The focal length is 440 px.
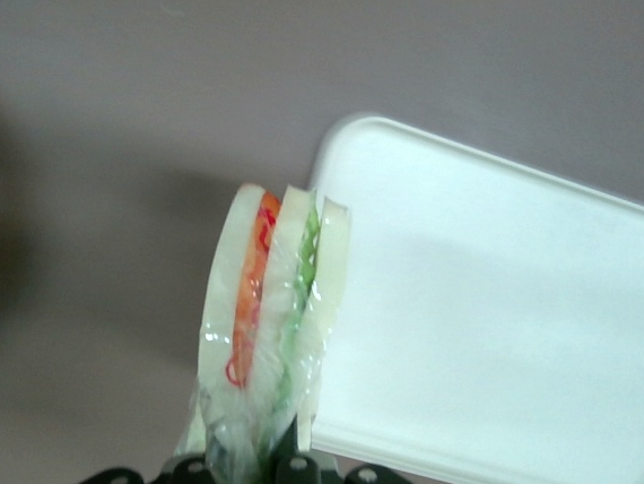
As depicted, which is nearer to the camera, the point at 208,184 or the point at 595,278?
the point at 208,184

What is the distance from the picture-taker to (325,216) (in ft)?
0.602

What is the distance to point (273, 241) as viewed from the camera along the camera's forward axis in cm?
16.5

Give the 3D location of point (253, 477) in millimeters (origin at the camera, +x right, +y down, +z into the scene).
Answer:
(-18, 63, 115)

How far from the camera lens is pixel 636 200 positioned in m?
0.345

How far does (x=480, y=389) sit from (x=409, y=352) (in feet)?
0.236

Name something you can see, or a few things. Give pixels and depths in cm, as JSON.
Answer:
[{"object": "wrapped sandwich", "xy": [277, 295], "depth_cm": 15.1}, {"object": "tray", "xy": [492, 340], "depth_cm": 36.2}]

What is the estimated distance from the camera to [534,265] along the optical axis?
13.82 inches

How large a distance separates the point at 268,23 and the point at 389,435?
33.9 cm

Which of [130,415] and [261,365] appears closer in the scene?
[261,365]

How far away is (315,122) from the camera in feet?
1.058

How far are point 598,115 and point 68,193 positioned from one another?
39.9 centimetres

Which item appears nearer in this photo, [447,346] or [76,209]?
[76,209]

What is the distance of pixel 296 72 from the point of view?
0.316 metres

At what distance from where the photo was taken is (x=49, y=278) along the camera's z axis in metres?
0.333

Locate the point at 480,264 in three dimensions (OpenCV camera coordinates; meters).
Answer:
(0.126, 0.018, 0.349)

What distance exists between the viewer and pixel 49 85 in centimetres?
30.8

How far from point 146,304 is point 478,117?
0.956 feet
